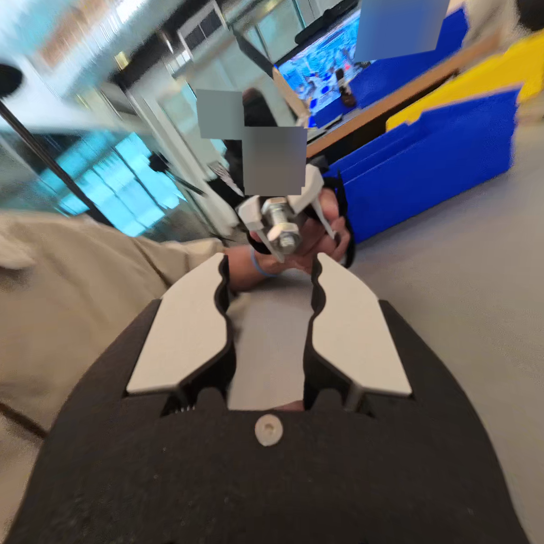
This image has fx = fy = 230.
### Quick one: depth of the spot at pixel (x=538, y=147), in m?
Relative to the camera, the spot at pixel (x=538, y=147) sits at a depth of 0.336 m.

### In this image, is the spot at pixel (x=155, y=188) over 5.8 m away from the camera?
No

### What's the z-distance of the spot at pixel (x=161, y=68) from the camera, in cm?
The spot at pixel (x=161, y=68) sits 384.0 cm from the camera.

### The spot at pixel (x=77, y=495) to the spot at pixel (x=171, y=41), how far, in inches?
The Euclidean distance from the spot at pixel (x=77, y=495) to the spot at pixel (x=171, y=41) measures 208.4 in.

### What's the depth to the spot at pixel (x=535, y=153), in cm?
In camera coordinates, the spot at pixel (x=535, y=153) has a depth of 32.7 cm.

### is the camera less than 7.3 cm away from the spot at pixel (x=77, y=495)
Yes

